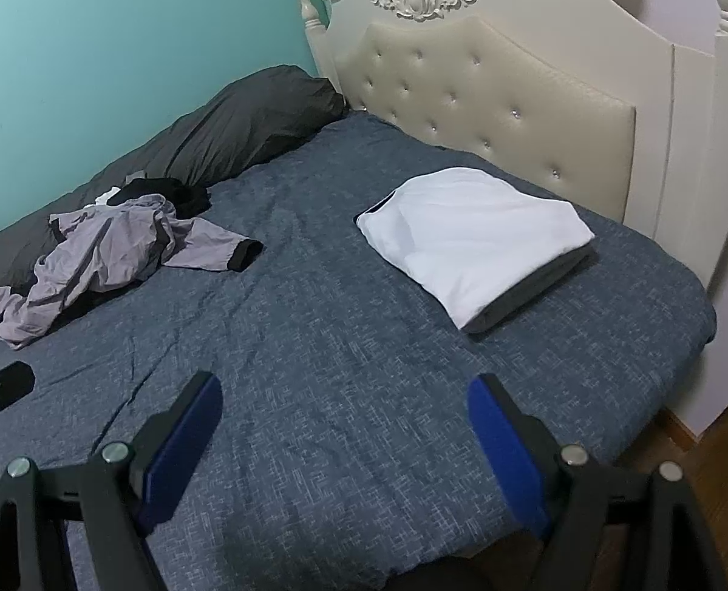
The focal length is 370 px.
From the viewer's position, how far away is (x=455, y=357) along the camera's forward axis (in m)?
0.469

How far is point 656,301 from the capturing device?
1.340ft

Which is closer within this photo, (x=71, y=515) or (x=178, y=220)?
(x=71, y=515)

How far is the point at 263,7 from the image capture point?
1068mm

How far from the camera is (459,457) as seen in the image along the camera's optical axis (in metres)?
0.371

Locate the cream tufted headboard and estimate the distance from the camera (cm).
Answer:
(499,87), 62.4 cm

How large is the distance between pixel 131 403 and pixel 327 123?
3.417 ft

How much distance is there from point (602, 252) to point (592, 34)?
34.6cm

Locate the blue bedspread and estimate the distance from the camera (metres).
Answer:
(347, 347), 0.540 metres

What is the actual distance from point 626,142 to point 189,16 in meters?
1.397

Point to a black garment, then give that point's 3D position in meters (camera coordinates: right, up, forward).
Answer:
(165, 193), at (-0.574, 0.294, 0.948)

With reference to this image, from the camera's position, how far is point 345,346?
543 millimetres

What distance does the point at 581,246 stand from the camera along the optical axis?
449 mm

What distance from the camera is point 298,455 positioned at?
42.3cm

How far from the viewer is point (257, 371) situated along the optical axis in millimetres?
550

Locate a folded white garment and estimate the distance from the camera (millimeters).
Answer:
(475, 241), 517 millimeters

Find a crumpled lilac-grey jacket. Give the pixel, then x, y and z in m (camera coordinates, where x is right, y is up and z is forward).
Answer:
(116,256), at (-0.604, 0.089, 0.770)

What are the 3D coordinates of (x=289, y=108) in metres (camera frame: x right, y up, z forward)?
(-0.234, 0.602, 1.082)

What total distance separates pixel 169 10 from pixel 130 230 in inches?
34.79

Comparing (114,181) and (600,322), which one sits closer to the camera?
(600,322)

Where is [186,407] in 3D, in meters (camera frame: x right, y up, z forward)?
(-0.050, -0.032, 0.094)

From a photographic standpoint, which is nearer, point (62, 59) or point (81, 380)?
point (81, 380)
